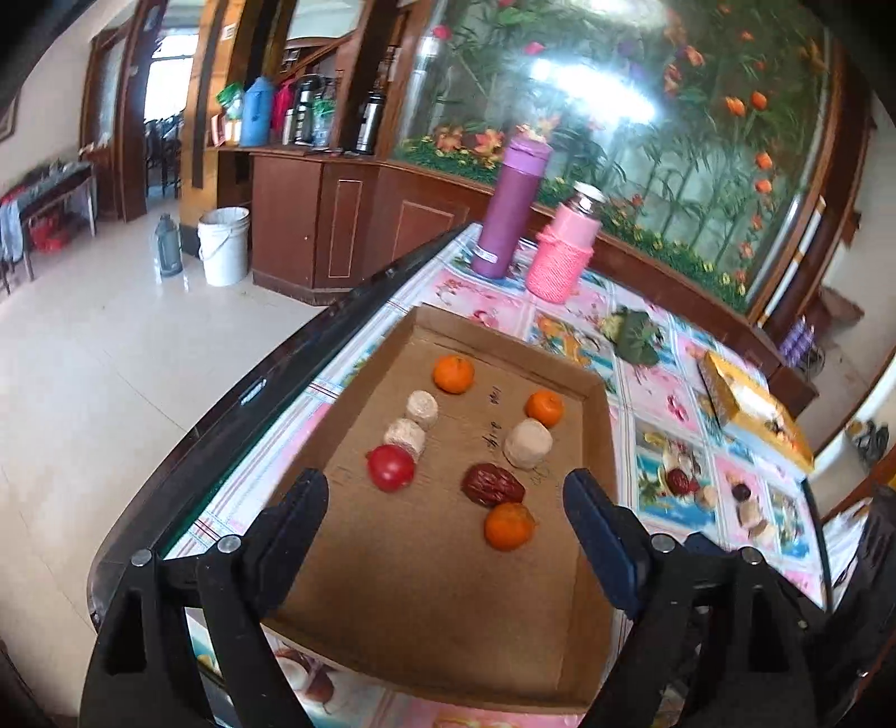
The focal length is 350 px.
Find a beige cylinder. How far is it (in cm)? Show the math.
Location: (528, 444)
Edges: (510, 431), (544, 459)
Size in pixels = √((544 − 510)² + (459 − 431)²) = 44 px
Actual size ≈ 3.3 cm
Distance from the camera = focal length × actual size / size in pixels = 350 × 3.3 / 44 = 26.2 cm
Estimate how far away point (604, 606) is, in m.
0.160
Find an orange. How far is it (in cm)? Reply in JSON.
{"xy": [508, 525], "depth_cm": 19.8}
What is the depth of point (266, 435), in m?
0.228
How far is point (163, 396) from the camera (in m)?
0.989
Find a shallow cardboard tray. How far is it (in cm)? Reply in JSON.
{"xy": [602, 448], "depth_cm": 26.9}
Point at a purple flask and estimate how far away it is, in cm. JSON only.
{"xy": [510, 208], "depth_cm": 44.1}
